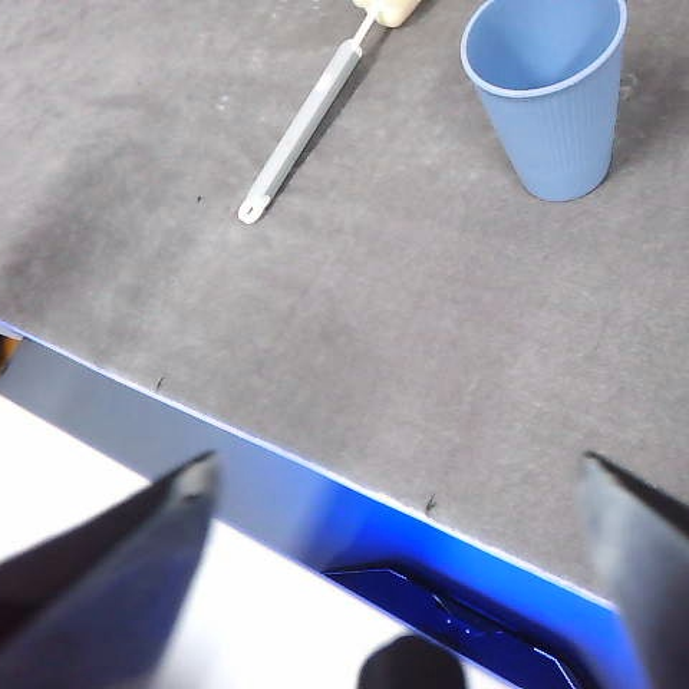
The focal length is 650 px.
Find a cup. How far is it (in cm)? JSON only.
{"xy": [541, 61], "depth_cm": 38.2}
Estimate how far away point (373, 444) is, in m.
0.383
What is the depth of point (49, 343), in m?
0.508
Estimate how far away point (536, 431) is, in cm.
35.4
